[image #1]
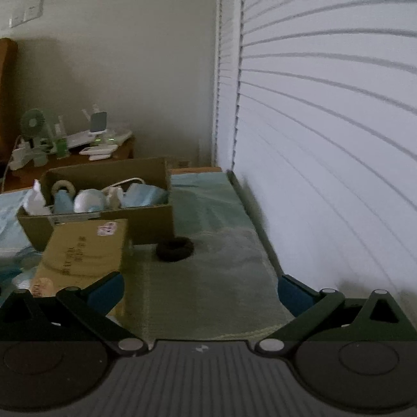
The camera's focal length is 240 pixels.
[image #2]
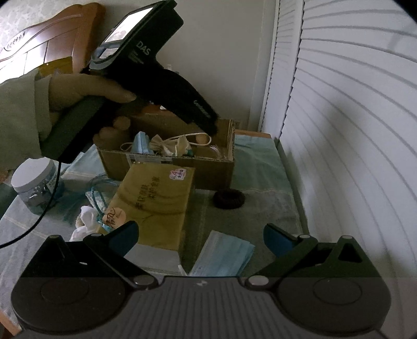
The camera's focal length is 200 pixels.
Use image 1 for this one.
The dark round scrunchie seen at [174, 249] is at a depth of 286 mm.
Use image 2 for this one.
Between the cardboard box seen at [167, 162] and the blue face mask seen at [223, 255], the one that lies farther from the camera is the cardboard box.
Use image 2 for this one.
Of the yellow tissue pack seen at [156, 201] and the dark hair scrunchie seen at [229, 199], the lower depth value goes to the yellow tissue pack.
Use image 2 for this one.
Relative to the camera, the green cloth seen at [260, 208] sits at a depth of 281 mm.
